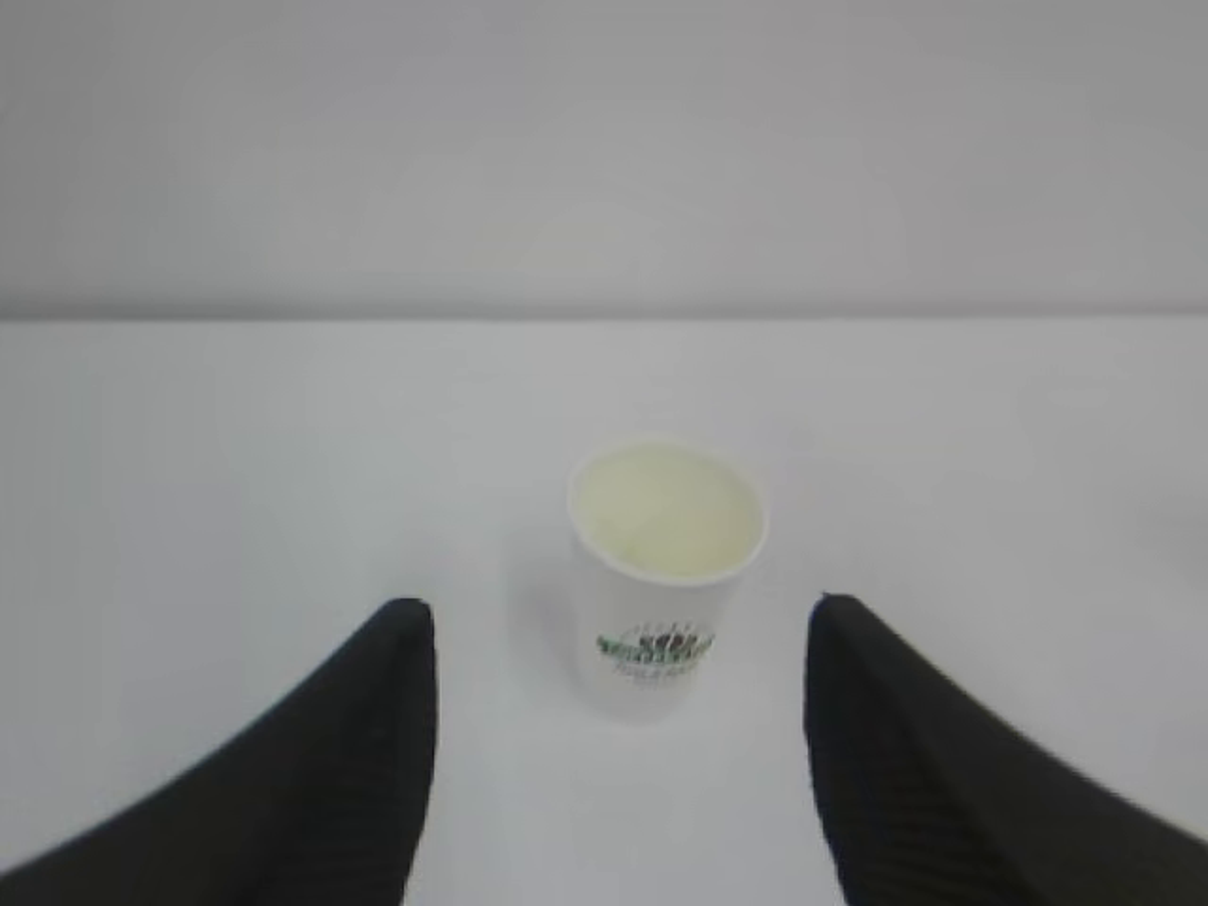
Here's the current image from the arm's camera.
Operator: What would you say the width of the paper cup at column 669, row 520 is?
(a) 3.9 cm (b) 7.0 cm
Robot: b
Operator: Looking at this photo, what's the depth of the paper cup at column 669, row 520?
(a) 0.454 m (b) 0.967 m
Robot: a
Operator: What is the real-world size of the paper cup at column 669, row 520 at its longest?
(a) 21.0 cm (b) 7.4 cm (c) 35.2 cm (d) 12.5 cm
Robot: d
